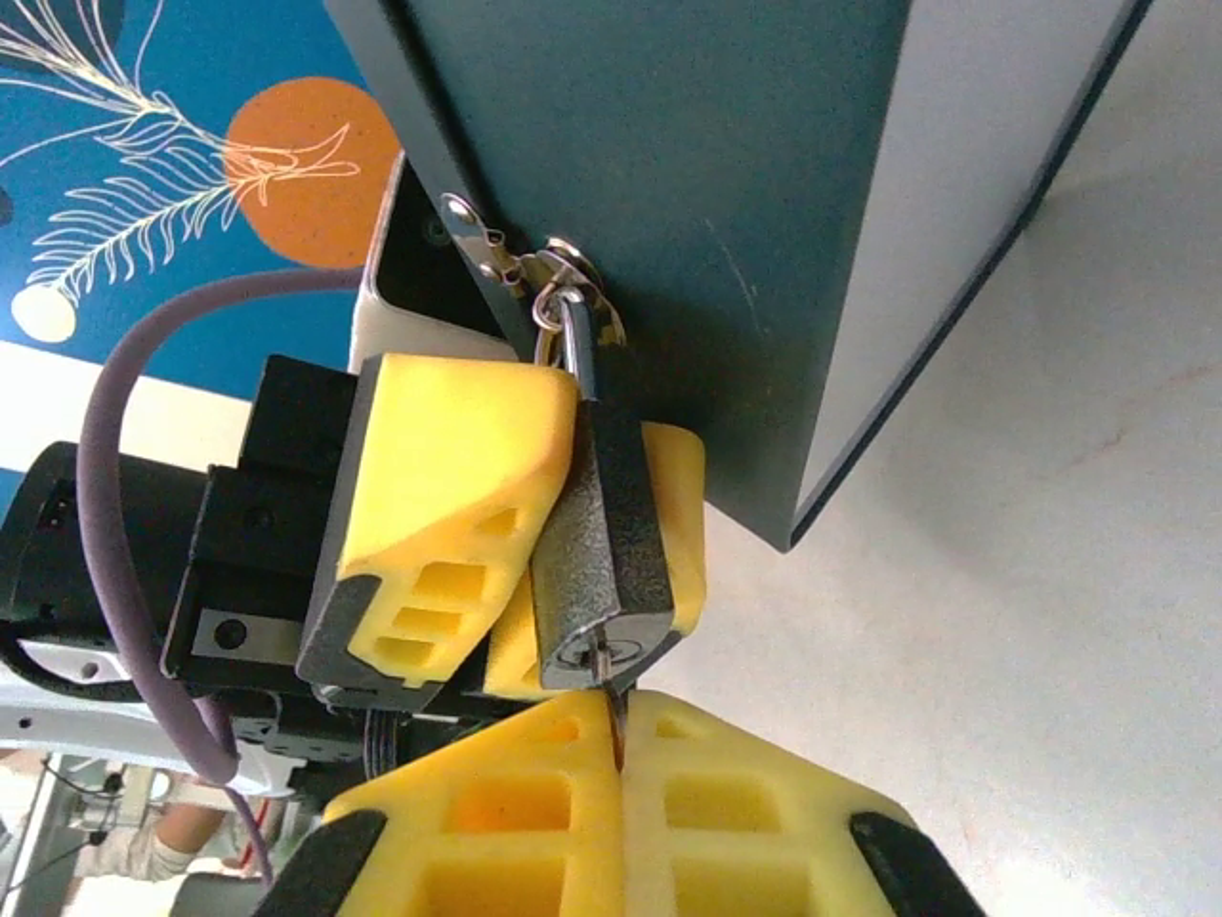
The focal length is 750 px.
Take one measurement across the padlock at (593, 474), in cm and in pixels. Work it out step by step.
Physical span ≈ 5.6 cm
Endpoints: (579, 290), (609, 678)
Apparent span = √((609 - 579)² + (678 - 290)²) = 389 px
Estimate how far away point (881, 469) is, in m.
0.234
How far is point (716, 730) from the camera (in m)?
0.079
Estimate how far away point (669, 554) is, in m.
0.113
